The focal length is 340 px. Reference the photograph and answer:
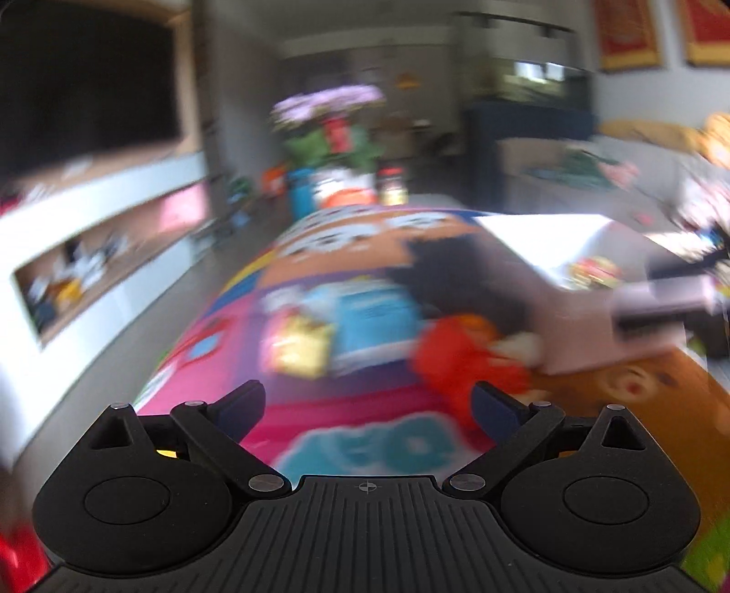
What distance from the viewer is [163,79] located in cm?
163.5

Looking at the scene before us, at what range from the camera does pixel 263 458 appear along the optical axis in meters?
0.182

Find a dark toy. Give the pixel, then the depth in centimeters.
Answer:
(456,274), 27.4 centimeters

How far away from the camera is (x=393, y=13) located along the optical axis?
11.711 ft

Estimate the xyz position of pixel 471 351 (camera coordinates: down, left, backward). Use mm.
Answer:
(31, -65, -200)

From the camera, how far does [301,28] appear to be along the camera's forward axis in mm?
3841

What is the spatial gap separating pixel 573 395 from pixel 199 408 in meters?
0.229

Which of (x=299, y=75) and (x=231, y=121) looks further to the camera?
(x=299, y=75)

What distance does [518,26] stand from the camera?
1.826 meters

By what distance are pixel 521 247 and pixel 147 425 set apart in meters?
0.392

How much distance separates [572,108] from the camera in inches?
70.72

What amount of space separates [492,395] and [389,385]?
0.129 metres

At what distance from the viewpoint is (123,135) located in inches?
56.15

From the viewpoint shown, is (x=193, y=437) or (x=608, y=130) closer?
(x=193, y=437)

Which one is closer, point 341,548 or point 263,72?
point 341,548

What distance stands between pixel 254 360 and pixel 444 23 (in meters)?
5.688

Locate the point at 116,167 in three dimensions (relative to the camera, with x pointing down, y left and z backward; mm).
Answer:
(-755, 1414, -1443)

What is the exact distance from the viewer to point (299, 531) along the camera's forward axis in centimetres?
4.3
